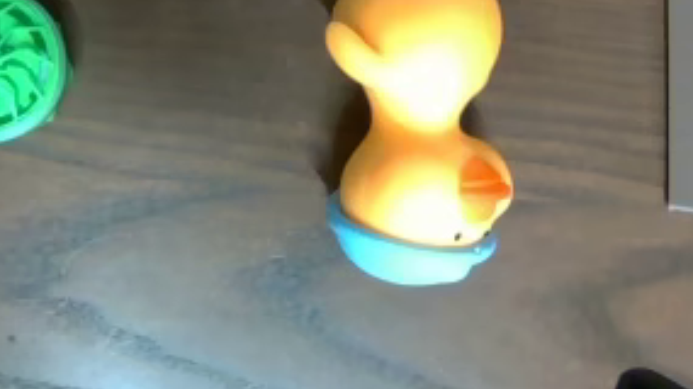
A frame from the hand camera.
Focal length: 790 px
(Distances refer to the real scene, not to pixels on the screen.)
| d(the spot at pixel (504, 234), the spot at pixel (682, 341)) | 76 millimeters. |
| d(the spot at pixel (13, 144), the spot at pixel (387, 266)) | 136 millimeters. |
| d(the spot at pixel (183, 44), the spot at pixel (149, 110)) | 26 millimeters. |
